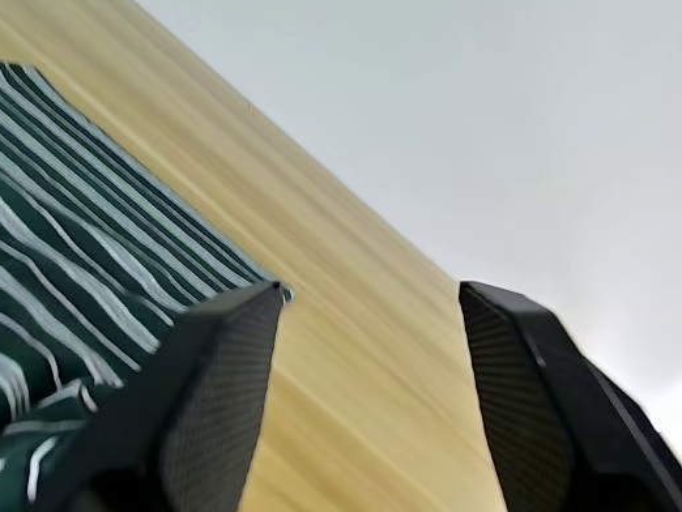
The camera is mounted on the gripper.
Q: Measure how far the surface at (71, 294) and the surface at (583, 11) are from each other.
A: Roughly 26.3 inches.
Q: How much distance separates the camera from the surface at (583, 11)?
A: Roughly 21.3 inches.
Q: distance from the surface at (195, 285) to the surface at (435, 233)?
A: Roughly 17.8 inches.
